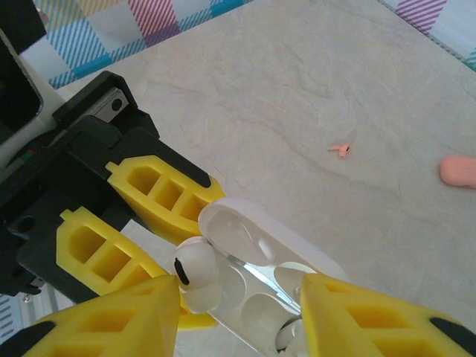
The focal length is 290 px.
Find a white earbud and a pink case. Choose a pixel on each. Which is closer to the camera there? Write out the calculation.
White earbud: pixel (197, 271), depth: about 9.2 cm
Pink case: pixel (460, 169), depth: about 40.7 cm
Compare the depths: 9.2 < 40.7
Answer: white earbud
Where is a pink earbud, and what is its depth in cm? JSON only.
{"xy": [341, 149], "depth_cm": 45.1}
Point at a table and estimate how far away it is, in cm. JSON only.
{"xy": [297, 89], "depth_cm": 52.7}
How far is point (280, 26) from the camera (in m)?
0.61
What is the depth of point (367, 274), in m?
0.38
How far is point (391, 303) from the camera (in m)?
0.07
